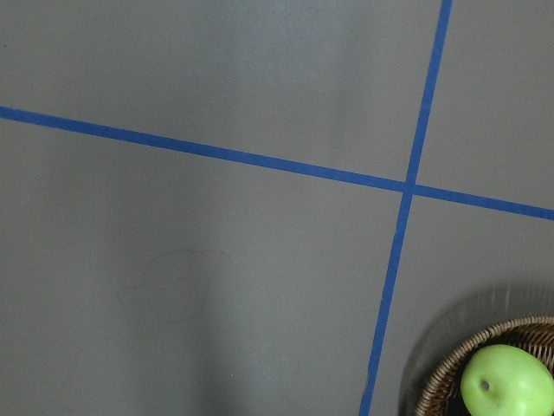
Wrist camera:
Depth to point 4,317, please. Report lengths in centimetres. Digits only.
35.7
Tell me the distance between the camera and point 471,206. Report lengths in centimetres. Digits only.
38.5
Looking at this photo, what's the depth of point 549,227 (centimetres)? Digits only.
39.2
please estimate depth for point 139,96
Report lengths in centimetres. Digits only.
35.5
So is point 79,273 further from the camera than 59 cm, would you say?
no
Looking at this photo, what's the depth of point 505,343 (centimetres)? Digits only.
38.4
At what distance from the camera does point 87,251 appear (centimetres)? Digits only.
35.9
